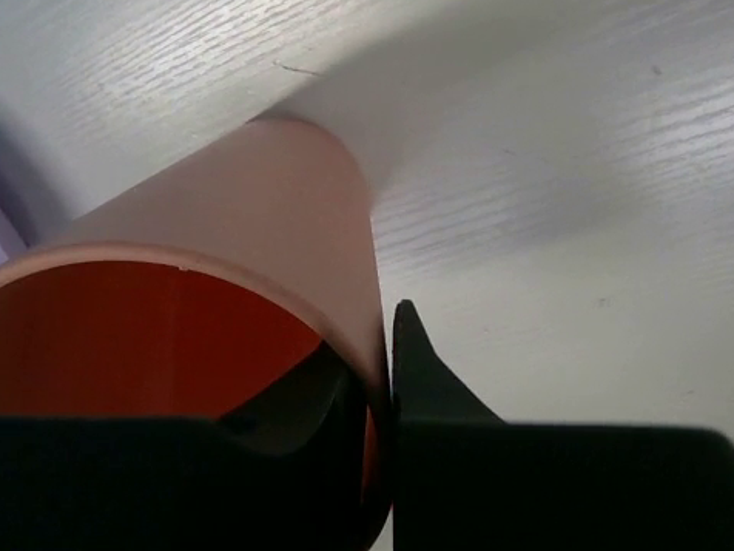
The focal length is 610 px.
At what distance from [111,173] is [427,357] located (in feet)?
0.57

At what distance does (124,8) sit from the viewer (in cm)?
19.9

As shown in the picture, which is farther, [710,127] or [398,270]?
[398,270]

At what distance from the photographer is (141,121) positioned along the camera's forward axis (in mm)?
219

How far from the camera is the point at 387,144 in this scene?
20.9cm

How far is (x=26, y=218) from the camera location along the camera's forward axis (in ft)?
0.82

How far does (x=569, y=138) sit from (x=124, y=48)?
0.507 ft

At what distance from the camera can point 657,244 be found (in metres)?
0.21

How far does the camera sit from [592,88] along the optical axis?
18.7 centimetres

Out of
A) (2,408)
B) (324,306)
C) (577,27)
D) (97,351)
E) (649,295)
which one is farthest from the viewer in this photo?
(649,295)

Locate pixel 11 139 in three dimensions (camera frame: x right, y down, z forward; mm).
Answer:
(-134, -51, 232)

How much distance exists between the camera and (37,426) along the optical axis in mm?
36

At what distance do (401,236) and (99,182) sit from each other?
0.12 metres

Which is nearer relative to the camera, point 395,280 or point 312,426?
point 312,426

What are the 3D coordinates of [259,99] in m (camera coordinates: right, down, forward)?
(-0.037, -0.061, 0.208)

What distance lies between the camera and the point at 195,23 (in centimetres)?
19.8

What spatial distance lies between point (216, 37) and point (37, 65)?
0.07 meters

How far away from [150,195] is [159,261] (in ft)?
0.11

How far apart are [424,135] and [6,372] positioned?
0.455 ft

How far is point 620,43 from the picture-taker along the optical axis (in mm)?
179

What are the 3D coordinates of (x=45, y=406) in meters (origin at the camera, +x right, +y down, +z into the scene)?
(-0.067, 0.027, 0.133)

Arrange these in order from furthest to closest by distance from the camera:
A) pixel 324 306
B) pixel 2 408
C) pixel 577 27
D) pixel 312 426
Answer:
pixel 577 27 > pixel 2 408 > pixel 324 306 > pixel 312 426

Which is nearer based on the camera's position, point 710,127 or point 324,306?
point 324,306
